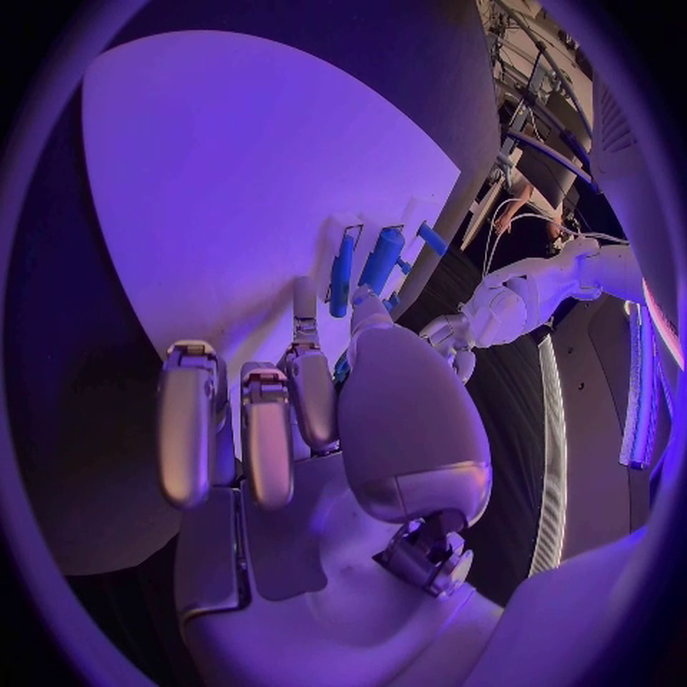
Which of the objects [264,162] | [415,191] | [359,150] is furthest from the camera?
[415,191]

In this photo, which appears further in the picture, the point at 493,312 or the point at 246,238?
the point at 493,312

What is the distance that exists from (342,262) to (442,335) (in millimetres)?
297

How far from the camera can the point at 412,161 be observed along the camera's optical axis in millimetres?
131

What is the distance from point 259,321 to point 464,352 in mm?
352

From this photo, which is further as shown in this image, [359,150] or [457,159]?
[457,159]

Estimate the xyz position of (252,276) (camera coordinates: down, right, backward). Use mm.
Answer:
(-29, -47, -97)

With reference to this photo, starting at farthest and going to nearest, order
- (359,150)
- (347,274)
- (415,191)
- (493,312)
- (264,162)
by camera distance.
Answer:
(493,312) → (415,191) → (347,274) → (359,150) → (264,162)

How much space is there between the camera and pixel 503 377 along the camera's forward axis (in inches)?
49.97

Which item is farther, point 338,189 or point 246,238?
point 338,189

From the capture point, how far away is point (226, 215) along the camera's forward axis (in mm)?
66

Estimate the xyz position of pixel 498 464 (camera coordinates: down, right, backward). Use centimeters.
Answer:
(62.3, 102.6, -88.7)

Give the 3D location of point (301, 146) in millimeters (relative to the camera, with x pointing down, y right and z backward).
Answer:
(-71, -17, -69)

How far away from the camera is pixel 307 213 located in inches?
3.84

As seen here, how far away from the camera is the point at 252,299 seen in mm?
107

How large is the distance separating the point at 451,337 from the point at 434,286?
144.5 cm

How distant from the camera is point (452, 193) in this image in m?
0.281

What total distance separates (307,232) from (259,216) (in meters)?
0.034

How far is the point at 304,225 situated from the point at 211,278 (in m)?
0.056

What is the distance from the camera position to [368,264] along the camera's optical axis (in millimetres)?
149

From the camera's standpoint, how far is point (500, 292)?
0.883 ft

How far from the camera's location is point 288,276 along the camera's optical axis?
11.9 cm
